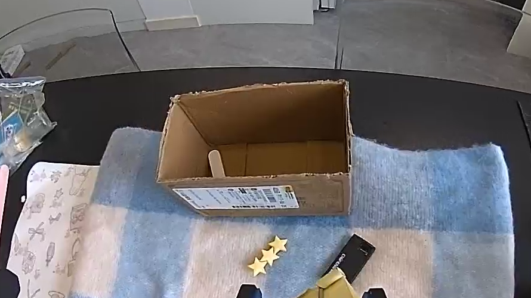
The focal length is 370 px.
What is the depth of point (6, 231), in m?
0.504
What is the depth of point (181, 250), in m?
0.448
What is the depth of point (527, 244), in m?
0.454
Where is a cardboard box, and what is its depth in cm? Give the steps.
Pixel: (281, 137)
Edge pixels: (252, 85), (255, 216)
Size in pixels = √((255 − 252)² + (216 − 85)²) = 131 px
Actual size ≈ 15.3 cm
Depth = focal length × actual size / size in pixels = 370 × 15.3 / 131 = 43.2 cm
